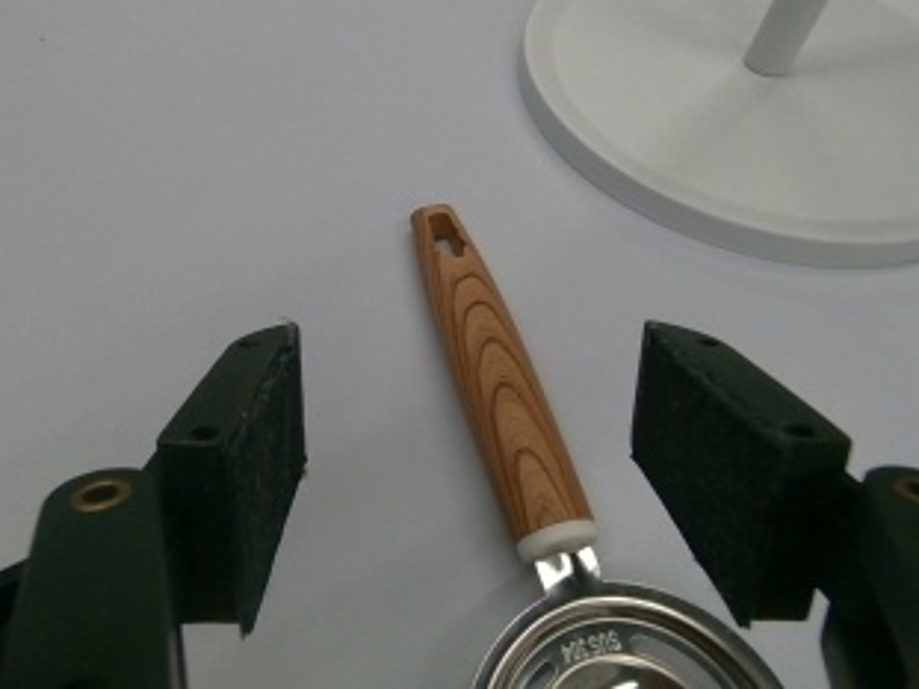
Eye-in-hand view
Find the distance between the handle seen at column 512, row 421 and the camera. (Unit: inches) It's 6.6 in away.
will need to grip the handle seen at column 512, row 421, how wide is it
(Unit: inches) About 0.8 in, judging by the image.
